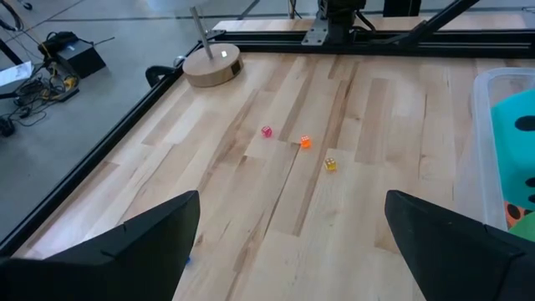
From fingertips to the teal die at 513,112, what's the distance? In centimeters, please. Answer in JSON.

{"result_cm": 22.9}

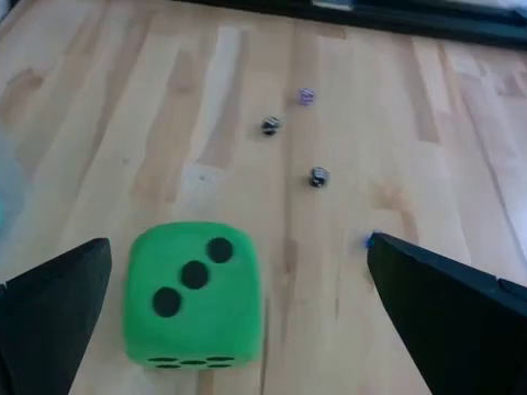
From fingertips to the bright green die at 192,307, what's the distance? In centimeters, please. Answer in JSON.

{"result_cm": 9.7}

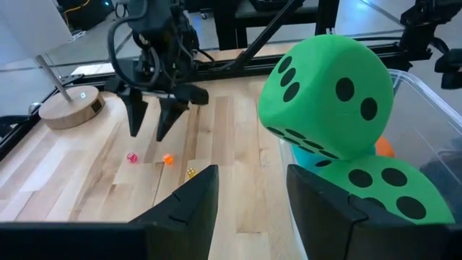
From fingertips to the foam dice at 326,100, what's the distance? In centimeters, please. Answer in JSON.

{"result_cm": 8.0}

